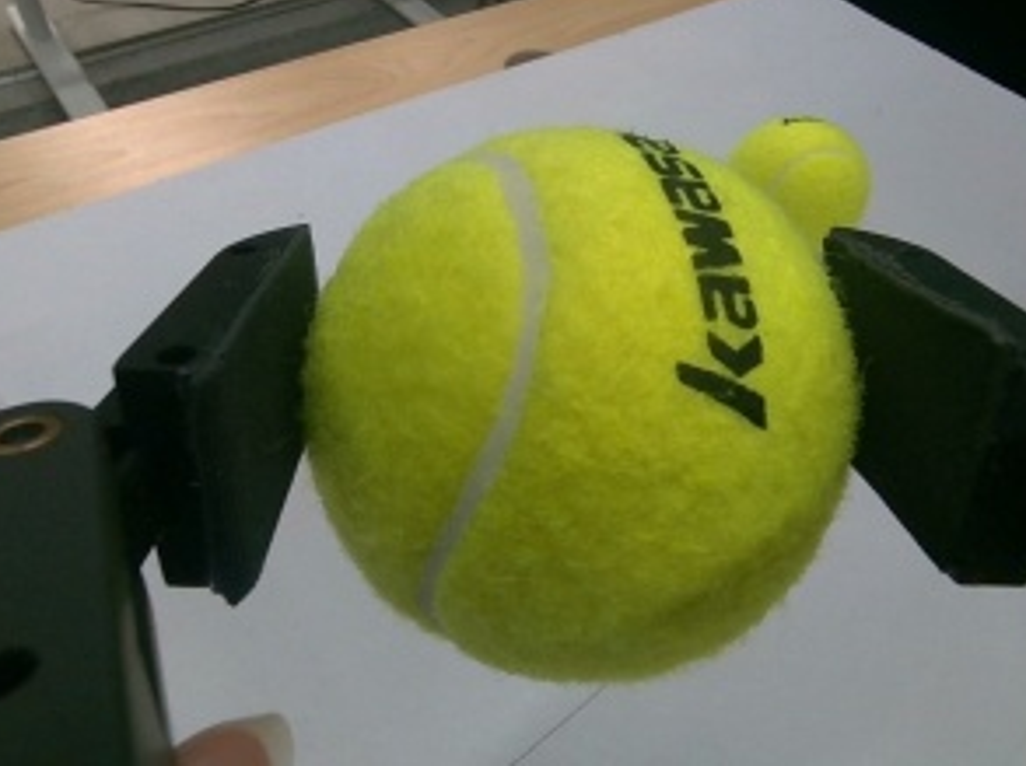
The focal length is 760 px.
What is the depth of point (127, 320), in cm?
30.6
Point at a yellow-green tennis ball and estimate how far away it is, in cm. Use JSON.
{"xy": [583, 383], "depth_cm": 6.0}
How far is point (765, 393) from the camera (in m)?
0.062
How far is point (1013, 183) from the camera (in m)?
0.445
